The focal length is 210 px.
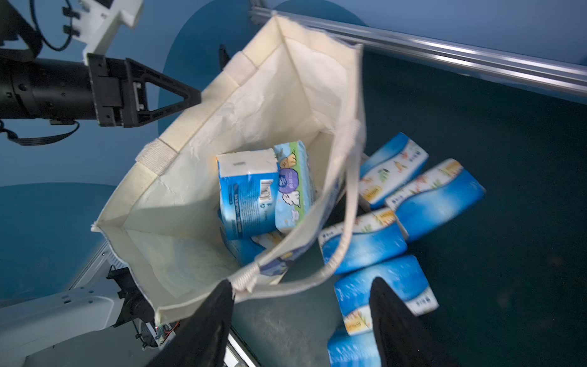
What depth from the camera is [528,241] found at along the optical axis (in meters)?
0.357

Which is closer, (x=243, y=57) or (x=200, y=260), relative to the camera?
(x=243, y=57)

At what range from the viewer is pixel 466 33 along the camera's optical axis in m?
0.411

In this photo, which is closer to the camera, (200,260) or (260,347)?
(200,260)

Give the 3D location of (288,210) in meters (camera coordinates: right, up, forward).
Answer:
(-0.007, -0.038, 0.327)

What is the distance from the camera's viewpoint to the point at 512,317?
1.097 ft

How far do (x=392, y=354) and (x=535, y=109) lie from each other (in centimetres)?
59.9

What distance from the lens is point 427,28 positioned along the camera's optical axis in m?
0.448

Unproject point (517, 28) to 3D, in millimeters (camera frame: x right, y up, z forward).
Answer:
(392, 253, 357)

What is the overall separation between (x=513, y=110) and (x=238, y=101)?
0.550 m

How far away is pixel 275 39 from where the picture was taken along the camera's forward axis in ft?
0.996

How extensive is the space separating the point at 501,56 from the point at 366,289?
0.472 meters

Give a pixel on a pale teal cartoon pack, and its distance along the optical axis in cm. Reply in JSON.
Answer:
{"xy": [293, 187], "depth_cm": 33.1}

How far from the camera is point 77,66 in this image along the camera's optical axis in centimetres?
21.5

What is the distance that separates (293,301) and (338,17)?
0.672m

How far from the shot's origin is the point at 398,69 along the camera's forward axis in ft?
1.754

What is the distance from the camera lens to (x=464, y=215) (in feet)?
1.296

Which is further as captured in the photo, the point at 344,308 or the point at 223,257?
the point at 223,257
